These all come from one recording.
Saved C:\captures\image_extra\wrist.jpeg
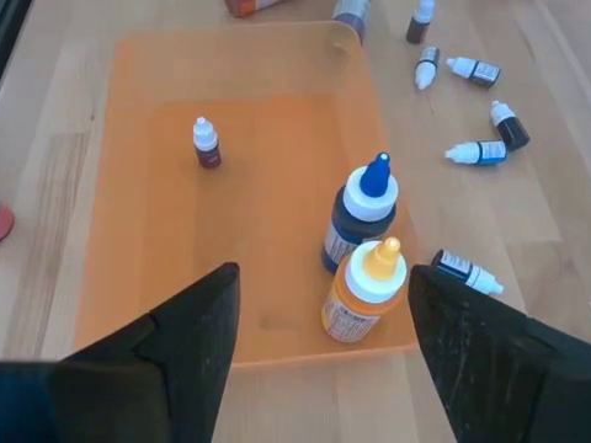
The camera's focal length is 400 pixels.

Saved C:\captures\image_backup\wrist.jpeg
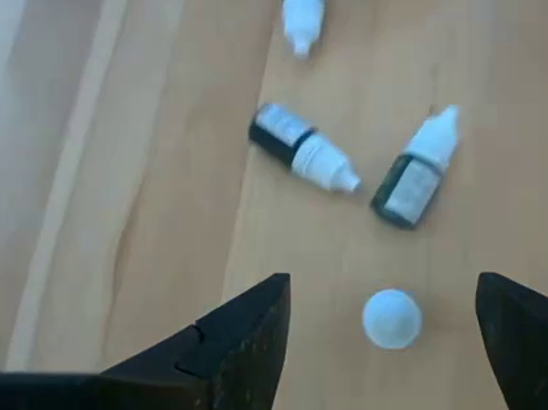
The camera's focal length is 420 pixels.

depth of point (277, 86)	18.7 centimetres
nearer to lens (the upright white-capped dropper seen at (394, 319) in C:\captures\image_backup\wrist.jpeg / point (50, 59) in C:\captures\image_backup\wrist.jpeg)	the upright white-capped dropper seen at (394, 319) in C:\captures\image_backup\wrist.jpeg
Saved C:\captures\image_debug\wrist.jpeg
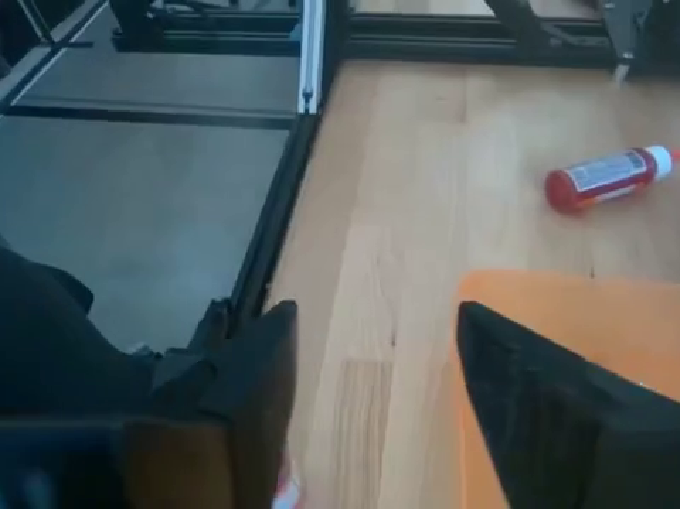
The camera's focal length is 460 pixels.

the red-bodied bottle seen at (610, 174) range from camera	35.6 centimetres
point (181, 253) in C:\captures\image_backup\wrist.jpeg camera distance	18.2 centimetres
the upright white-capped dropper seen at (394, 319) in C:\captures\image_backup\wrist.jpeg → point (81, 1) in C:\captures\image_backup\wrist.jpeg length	22.1 centimetres
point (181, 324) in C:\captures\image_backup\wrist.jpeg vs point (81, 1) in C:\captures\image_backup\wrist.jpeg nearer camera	point (181, 324) in C:\captures\image_backup\wrist.jpeg
